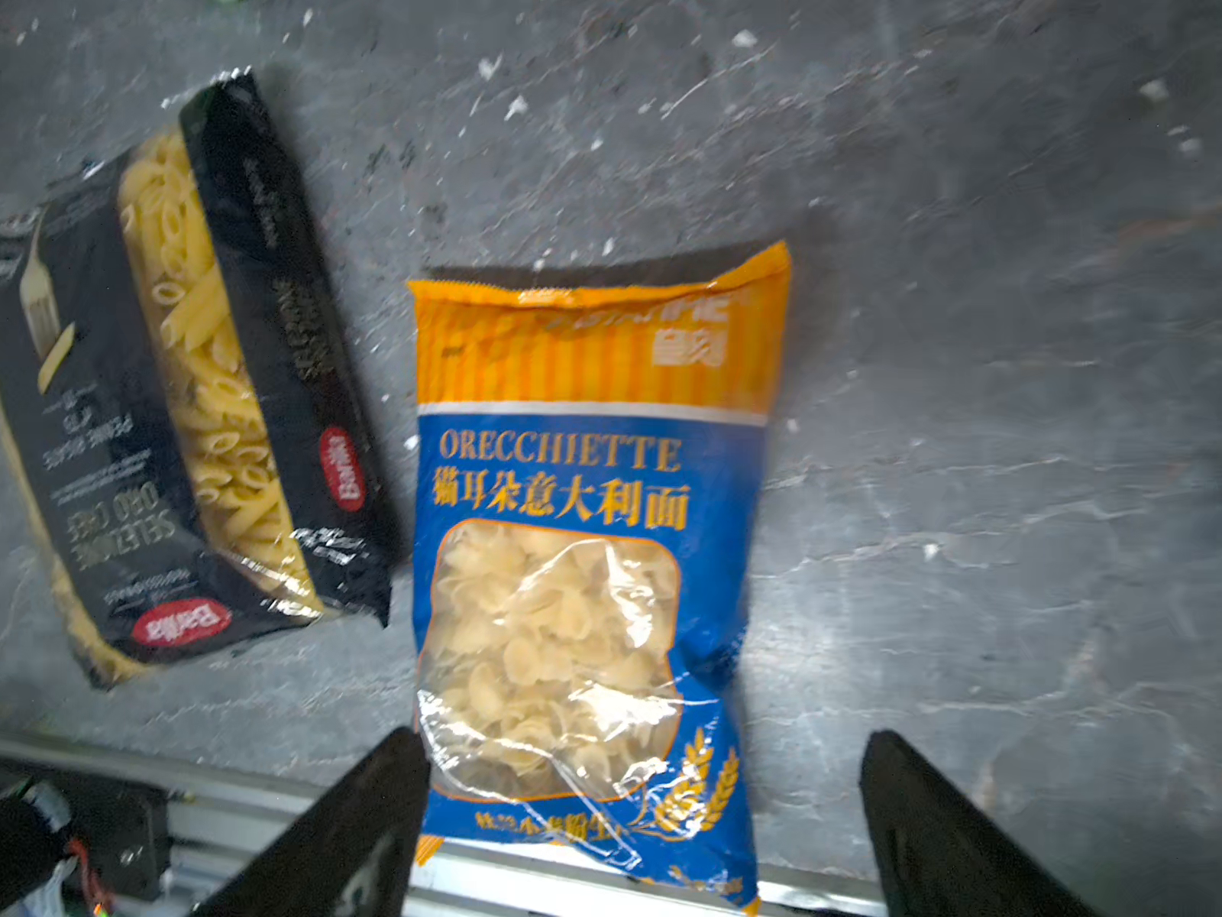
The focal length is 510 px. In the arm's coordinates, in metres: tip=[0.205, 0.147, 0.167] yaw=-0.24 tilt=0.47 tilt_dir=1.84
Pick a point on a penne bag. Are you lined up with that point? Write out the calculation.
Penne bag: at (146, 300)
Going straight down, the gripper lands at: (710, 581)
Error right in the picture: about -0.266 m
Error up in the picture: about 0.113 m
Picture right, in the arm's axes = (cos(yaw), sin(yaw)) = (cos(-0.24), sin(-0.24)) = (0.971, -0.238)
Picture up, in the arm's axes = (-sin(yaw), cos(yaw)) = (0.238, 0.971)
Move = error right * picture right + error up * picture up = -0.266 * (0.971, -0.238) + 0.113 * (0.238, 0.971) = (-0.231, 0.173) m
Target = tip + move = (0.205, 0.147) + (-0.231, 0.173) = (-0.026, 0.320) m
Length of the move = sqrt((-0.231)^2 + 0.173^2) = 0.289 m
Lined up (within 0.02 m)? 0.289 >= 0.02, so no
